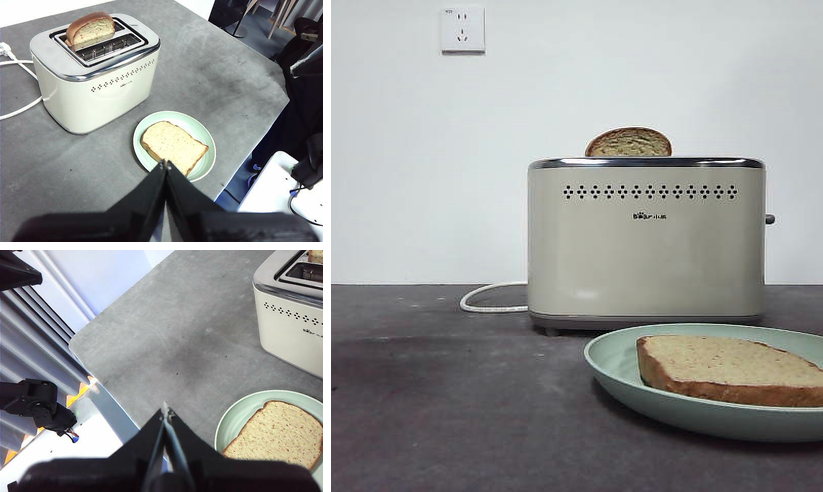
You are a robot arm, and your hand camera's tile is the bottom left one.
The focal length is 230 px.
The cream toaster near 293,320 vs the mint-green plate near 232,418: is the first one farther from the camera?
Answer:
No
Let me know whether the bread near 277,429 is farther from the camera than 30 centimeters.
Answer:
Yes
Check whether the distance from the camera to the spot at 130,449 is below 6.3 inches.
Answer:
Yes
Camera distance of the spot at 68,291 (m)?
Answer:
About 1.27 meters
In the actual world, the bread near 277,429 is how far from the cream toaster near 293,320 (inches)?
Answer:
About 7 inches
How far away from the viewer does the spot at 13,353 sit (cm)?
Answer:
About 128 centimeters
